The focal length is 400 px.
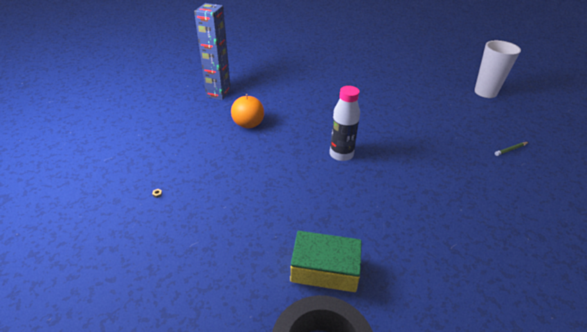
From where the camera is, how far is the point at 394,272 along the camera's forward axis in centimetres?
53.4

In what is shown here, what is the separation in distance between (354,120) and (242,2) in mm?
871

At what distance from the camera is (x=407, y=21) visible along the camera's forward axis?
1.233m

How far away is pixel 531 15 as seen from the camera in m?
1.300

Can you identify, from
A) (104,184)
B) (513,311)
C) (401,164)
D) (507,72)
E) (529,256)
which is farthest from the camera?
(507,72)

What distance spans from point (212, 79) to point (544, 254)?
664 mm

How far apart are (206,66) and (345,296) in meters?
0.540

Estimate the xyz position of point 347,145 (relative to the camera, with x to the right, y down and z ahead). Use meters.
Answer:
(0.093, -0.036, 0.688)

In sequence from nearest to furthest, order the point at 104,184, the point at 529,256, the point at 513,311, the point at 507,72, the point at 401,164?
the point at 513,311 → the point at 529,256 → the point at 104,184 → the point at 401,164 → the point at 507,72

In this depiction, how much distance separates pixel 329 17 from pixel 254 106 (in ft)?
2.103

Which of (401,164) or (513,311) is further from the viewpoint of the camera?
(401,164)

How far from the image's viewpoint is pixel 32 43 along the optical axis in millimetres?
1054

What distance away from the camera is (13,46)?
3.396 ft

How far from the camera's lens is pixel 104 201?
0.621 metres

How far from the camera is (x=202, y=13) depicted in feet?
2.427

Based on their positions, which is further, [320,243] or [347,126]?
[347,126]

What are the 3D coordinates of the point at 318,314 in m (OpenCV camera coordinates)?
(0.028, 0.167, 0.445)

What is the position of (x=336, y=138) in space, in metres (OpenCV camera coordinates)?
(0.075, -0.047, 0.685)

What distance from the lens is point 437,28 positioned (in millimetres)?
1195

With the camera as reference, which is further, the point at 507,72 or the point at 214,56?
the point at 507,72

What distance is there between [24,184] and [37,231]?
12.0cm

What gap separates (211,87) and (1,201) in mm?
424

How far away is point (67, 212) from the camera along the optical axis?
60.2 centimetres
